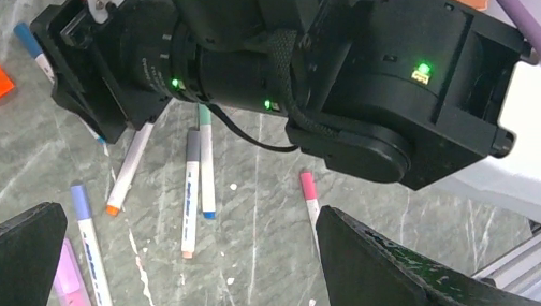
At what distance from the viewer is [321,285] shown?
527mm

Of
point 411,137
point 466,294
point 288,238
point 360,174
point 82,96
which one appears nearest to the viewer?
point 466,294

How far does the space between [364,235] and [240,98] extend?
0.145 m

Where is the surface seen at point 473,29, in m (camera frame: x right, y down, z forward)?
(0.087, -0.053, 0.214)

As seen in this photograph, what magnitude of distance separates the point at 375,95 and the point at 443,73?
0.030 metres

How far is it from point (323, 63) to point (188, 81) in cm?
7.9

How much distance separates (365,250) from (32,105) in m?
0.355

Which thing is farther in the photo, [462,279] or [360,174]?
[360,174]

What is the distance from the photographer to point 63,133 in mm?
387

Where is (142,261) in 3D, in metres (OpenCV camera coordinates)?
(-0.118, 0.100, 0.415)

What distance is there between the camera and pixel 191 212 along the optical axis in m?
0.438

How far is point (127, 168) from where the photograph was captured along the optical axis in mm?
410

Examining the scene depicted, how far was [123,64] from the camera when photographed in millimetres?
270

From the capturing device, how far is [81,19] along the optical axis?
244 mm

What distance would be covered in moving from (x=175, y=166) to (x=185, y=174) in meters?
0.012

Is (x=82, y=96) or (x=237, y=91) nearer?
(x=237, y=91)

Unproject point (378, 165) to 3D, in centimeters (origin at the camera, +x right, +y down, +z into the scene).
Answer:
(4.6, 0.6, 21.2)

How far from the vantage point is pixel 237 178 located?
0.480 meters

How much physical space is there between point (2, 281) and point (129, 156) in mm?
325

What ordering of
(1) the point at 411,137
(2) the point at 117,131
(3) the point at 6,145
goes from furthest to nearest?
(3) the point at 6,145
(2) the point at 117,131
(1) the point at 411,137

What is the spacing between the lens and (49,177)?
37.6 cm

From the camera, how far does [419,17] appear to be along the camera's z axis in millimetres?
213

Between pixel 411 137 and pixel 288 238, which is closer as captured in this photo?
pixel 411 137
